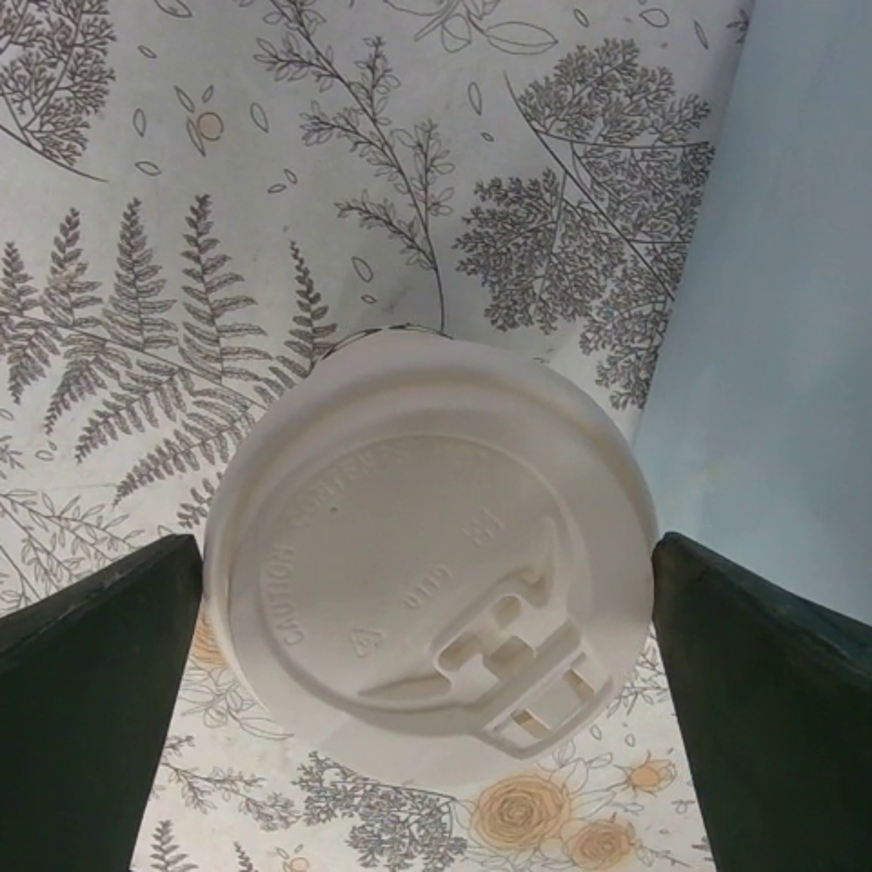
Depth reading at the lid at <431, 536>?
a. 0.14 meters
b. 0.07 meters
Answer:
a
